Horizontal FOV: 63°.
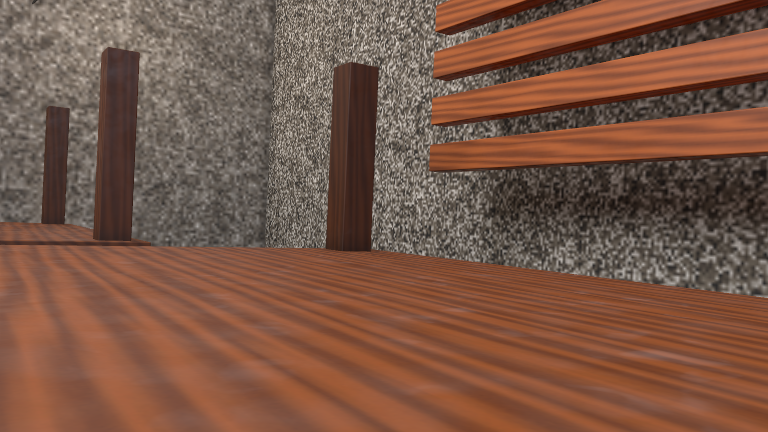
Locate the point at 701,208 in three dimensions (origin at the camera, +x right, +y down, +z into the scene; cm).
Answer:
(49.8, -1.2, 97.9)

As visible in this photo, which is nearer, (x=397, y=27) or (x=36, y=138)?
(x=397, y=27)

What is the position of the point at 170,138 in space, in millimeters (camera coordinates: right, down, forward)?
(-734, -267, 2146)

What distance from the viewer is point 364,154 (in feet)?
3.616

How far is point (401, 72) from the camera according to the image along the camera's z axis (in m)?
1.662

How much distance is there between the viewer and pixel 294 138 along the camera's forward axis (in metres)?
2.178

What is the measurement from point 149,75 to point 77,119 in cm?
27.6

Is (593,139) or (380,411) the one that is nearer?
(380,411)

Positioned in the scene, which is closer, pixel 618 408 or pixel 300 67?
pixel 618 408

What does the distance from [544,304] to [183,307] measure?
0.882 ft

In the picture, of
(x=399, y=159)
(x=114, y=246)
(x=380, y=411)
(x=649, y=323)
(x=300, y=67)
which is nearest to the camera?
(x=380, y=411)

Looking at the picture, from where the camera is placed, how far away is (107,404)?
195mm

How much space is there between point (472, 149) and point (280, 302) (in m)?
0.793

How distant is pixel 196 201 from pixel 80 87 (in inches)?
20.36

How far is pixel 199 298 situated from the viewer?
0.435 metres

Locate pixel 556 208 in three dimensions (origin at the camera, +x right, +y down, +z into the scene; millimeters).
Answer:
(336, -15, 1216)

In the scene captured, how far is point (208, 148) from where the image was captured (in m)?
2.222

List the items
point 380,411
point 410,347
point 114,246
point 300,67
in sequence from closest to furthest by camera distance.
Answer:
point 380,411 < point 410,347 < point 114,246 < point 300,67

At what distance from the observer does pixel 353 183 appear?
42.95 inches

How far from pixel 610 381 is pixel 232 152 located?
2140 mm

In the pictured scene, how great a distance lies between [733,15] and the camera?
95.0cm

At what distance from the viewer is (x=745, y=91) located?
931 mm

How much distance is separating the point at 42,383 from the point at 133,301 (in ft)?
0.653
